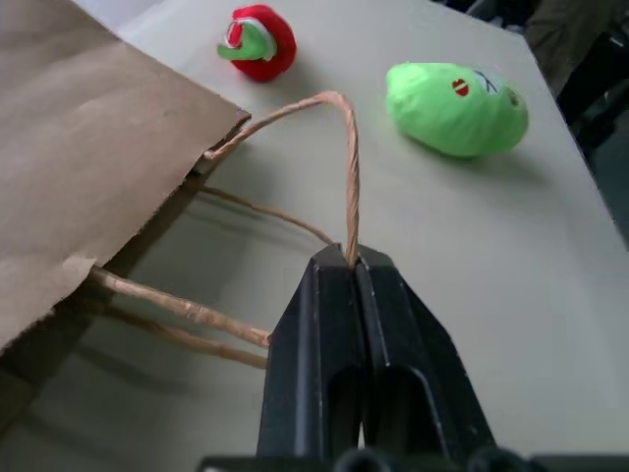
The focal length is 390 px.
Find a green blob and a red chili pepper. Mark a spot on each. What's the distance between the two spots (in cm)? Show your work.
Green blob: pixel (457, 107), depth ≈ 23.8 cm
Red chili pepper: pixel (259, 40), depth ≈ 23.9 cm
Offset across the image ≈ 12.8 cm
Depth offset = 23.9 − 23.8 = 0.1 cm
Distance = √(offset across the image² + depth offset²) = √(12.8² + 0.1²) = 12.8 cm
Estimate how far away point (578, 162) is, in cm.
31.7
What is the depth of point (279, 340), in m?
0.067
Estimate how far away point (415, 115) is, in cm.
24.6
